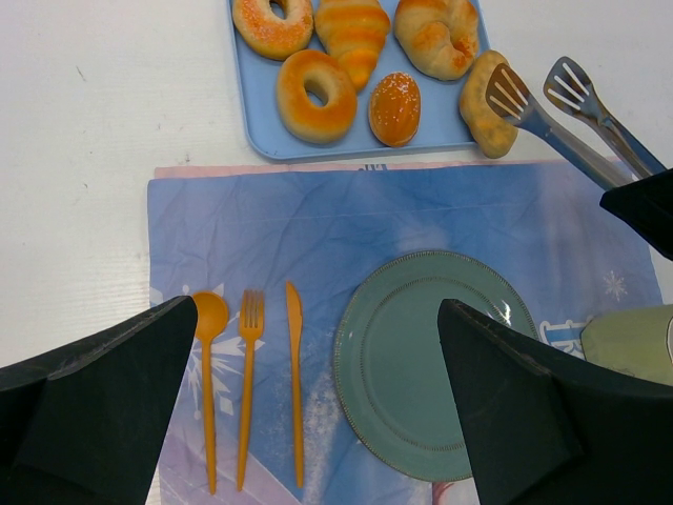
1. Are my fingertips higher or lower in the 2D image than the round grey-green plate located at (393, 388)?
higher
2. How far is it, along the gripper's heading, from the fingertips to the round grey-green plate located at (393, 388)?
7.4 cm
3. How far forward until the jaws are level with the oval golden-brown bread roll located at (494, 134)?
29.9 cm
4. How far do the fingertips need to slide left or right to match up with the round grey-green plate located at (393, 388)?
6.5 cm to the right
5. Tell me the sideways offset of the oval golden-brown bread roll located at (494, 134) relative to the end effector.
17.7 cm to the right
